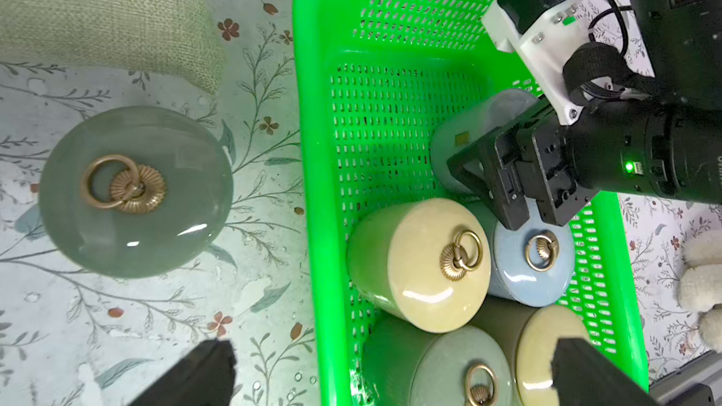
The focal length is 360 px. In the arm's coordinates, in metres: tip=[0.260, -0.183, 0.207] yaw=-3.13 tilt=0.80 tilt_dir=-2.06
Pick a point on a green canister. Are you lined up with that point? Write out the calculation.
Green canister: at (439, 379)
Spot straight below the gripper: (319, 299)
Gap right in the image ≈ 0.075 m
Gap up in the image ≈ -0.049 m
Image right, in the arm's axes = (cos(yaw), sin(yaw)) = (cos(-3.13), sin(-3.13)) = (-1.000, -0.012)
Image up, in the arm's axes = (-sin(yaw), cos(yaw)) = (0.012, -1.000)
Move = gap right × image right + gap up × image up = 0.075 × (-1.000, -0.012) + (-0.049) × (0.012, -1.000) = (-0.076, 0.048) m
Target = tip + move = (0.260, -0.183) + (-0.076, 0.048) = (0.184, -0.135) m
Length of the move = √((-0.076)² + 0.048²) = 0.090 m
Lined up (within 0.02 m)? 0.090 ≥ 0.02, so no
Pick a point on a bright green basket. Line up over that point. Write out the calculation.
Bright green basket: at (401, 60)
Spot straight below the gripper: (319, 299)
Gap right in the image ≈ 0.091 m
Gap up in the image ≈ 0.186 m
Image right, in the arm's axes = (cos(yaw), sin(yaw)) = (cos(-3.13), sin(-3.13)) = (-1.000, -0.012)
Image up, in the arm's axes = (-sin(yaw), cos(yaw)) = (0.012, -1.000)
Move = gap right × image right + gap up × image up = 0.091 × (-1.000, -0.012) + 0.186 × (0.012, -1.000) = (-0.089, -0.187) m
Target = tip + move = (0.260, -0.183) + (-0.089, -0.187) = (0.171, -0.370) m
Length of the move = √((-0.089)² + (-0.187)²) = 0.207 m
Lined up already (within 0.02 m)? 0.207 ≥ 0.02, so no
